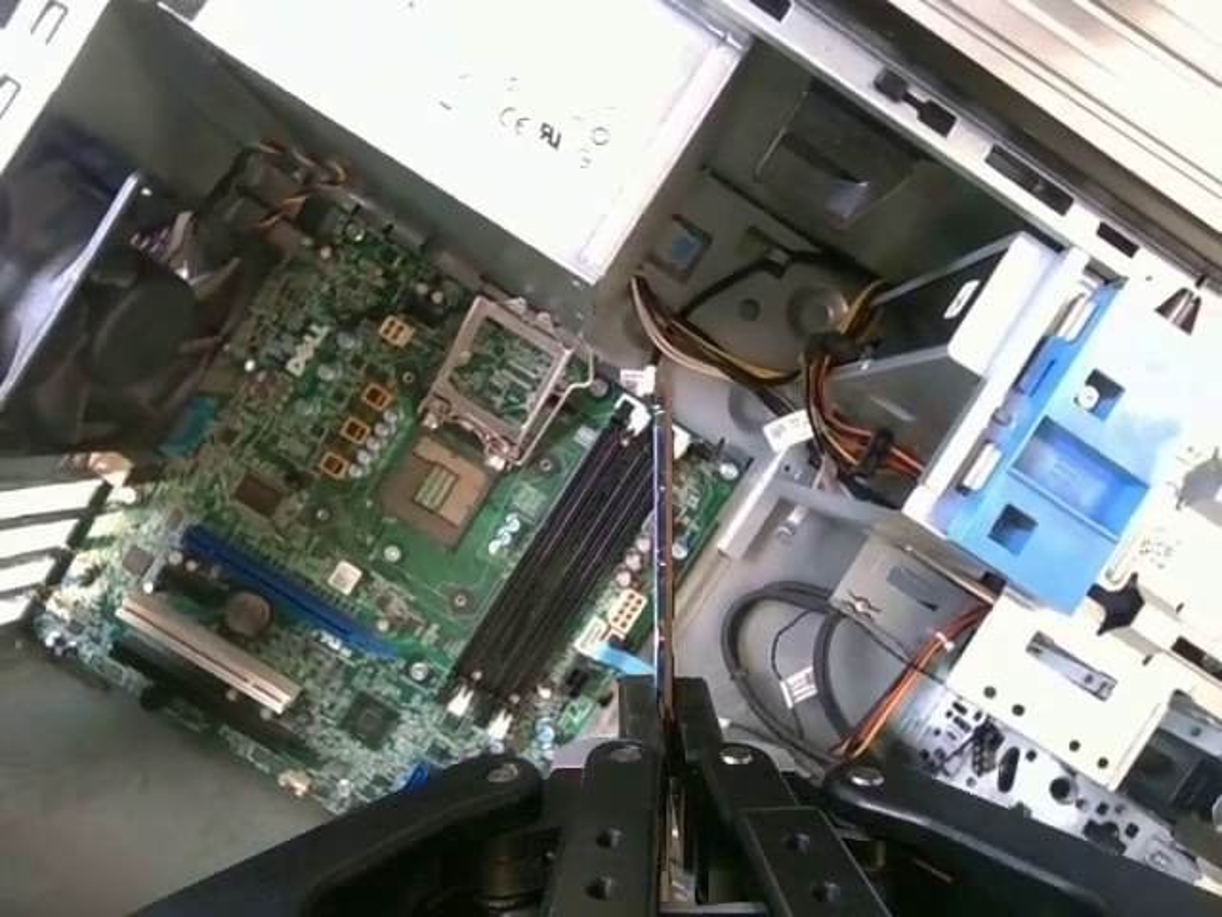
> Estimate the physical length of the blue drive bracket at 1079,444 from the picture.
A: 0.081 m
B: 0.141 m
A
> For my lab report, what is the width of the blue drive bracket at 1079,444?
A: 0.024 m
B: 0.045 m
B
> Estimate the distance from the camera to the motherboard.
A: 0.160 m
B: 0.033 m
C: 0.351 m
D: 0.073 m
C
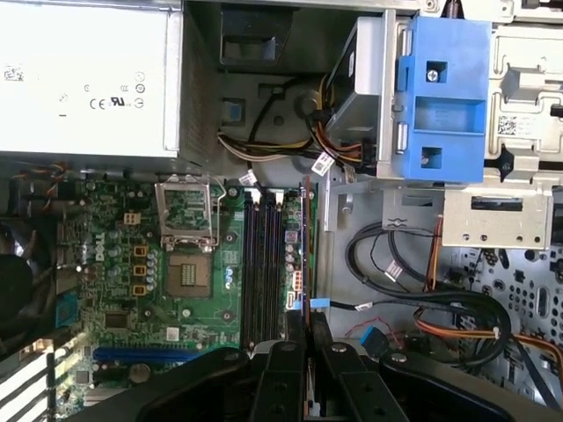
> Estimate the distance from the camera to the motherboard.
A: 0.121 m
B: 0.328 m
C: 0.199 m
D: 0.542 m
B
